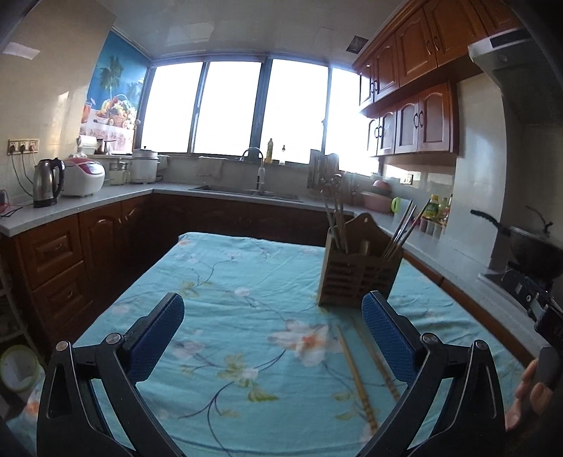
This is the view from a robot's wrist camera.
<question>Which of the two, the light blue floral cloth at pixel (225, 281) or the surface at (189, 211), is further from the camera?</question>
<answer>surface at (189, 211)</answer>
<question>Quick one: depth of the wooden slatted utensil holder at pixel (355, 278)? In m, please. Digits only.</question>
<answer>0.378</answer>
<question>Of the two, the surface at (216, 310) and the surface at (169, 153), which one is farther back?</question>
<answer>surface at (169, 153)</answer>
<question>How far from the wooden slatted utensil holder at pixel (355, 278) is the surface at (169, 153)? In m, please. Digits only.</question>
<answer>2.159</answer>
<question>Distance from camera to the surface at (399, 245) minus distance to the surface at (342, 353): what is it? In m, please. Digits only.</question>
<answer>0.095</answer>
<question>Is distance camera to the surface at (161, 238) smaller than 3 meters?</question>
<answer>Yes</answer>
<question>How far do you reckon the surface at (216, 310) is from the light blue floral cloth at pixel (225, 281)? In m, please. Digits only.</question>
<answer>0.105</answer>
